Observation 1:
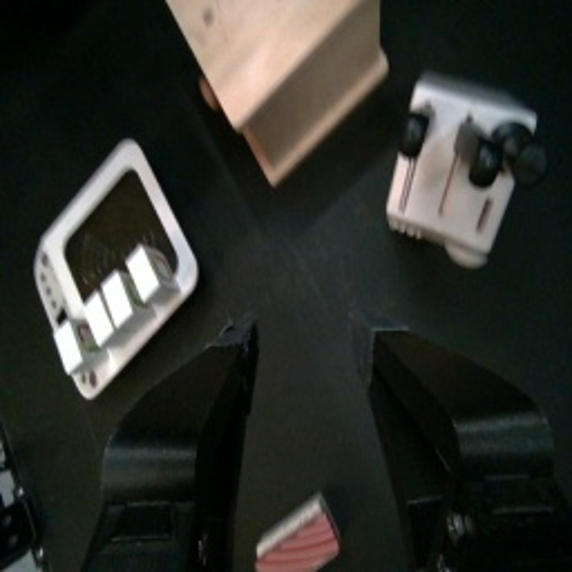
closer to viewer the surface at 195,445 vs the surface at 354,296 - the surface at 195,445
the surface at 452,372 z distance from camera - 87 mm
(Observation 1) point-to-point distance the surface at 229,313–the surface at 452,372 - 327 mm
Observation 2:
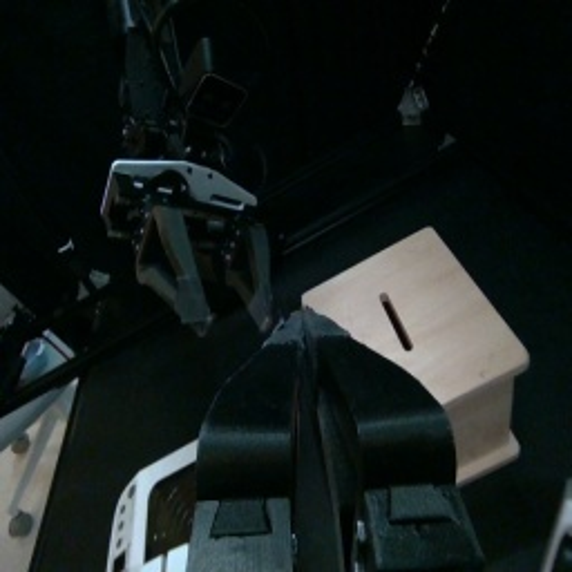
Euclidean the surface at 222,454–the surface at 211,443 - 3 mm
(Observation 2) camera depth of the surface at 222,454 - 71 mm
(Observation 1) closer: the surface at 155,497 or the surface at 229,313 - the surface at 155,497
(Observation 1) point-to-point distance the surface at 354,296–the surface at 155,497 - 310 mm
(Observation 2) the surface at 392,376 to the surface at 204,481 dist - 48 mm
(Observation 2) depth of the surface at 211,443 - 72 mm
